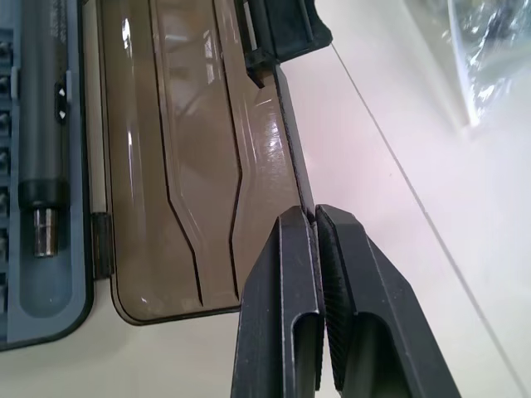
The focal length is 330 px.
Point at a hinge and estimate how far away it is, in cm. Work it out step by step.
Location: (102, 220)
Endpoints: (101, 213), (104, 277)
Apparent span = √((104 - 101)² + (277 - 213)²) = 64 px
Actual span ≈ 2.7 cm
Depth = focal length × actual span / apparent span = 330 × 2.7 / 64 = 13.9 cm
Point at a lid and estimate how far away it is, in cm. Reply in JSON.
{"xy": [227, 141], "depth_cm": 12.9}
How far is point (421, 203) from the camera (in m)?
0.24
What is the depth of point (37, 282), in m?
0.13
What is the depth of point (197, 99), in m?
0.14
